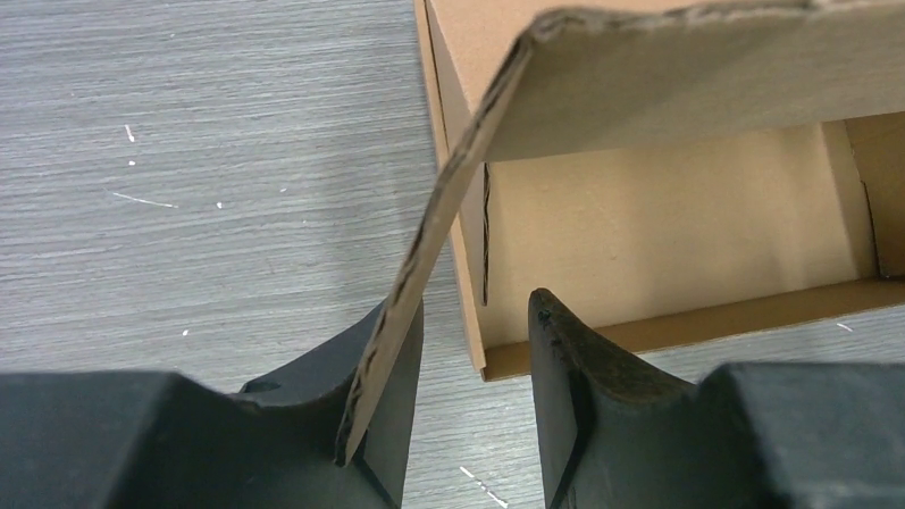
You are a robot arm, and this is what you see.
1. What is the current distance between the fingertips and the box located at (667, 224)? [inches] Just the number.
7.1
